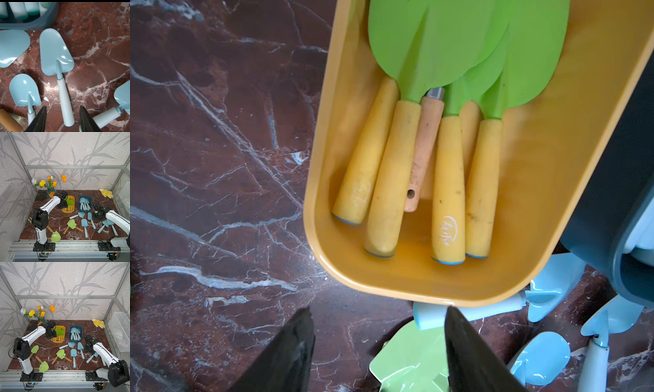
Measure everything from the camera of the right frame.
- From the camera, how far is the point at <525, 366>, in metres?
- The depth is 0.274 metres.
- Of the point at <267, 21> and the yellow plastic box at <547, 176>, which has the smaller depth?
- Pretty sure it's the point at <267, 21>.
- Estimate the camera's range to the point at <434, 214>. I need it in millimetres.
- The camera is 173 millimetres from the point at <434, 214>.
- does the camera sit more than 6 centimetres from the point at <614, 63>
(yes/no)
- Yes
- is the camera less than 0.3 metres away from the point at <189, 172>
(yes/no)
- Yes
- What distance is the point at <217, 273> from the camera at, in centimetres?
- 18.3 centimetres, roughly.
